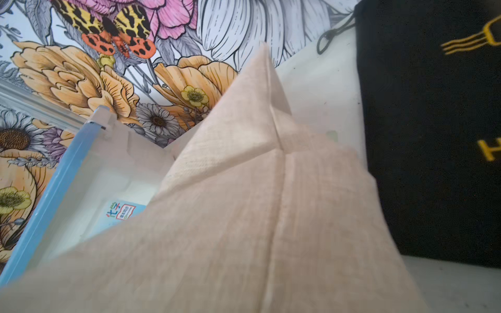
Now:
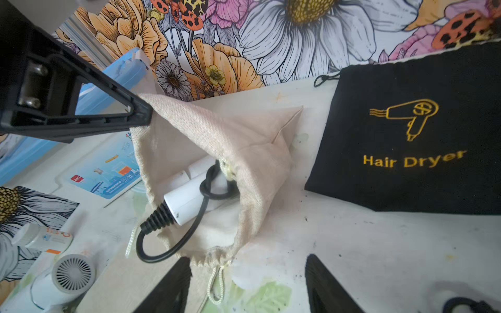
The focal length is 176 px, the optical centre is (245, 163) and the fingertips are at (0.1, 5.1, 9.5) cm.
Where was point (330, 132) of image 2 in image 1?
[376, 116]
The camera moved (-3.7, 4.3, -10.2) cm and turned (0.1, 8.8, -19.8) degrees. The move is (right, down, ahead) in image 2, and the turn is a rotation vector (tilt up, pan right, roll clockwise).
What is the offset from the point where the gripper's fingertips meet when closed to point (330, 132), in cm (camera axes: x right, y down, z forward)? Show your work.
Match in image 1: (376, 116)
Lens distortion: small
Corrected for the turn = (376, 116) rotated by (-0.1, -8.8, 19.8) degrees = (345, 159)
Parallax in y = 159 − 132 = 27 px
Pixels from centre = 159 − 163 = -4 px
Depth = (focal length × move down − pixels from centre × move ahead) ÷ parallax = (176 × 4.3 − (-4) × (-10.2)) ÷ 27 = (756.8 − 40.8) ÷ 27 = 716 ÷ 27 = 26.5 cm
Right of the camera ≈ 12.8 cm
Down from the camera ≈ -4.4 cm
Offset = (right, down, depth) − fingertips = (12.8, -4.4, 26.5) − (0.1, 5.1, 9.5) = (12.7, -9.5, 17.0) cm
If I closed now, would that point be between the fingertips? no
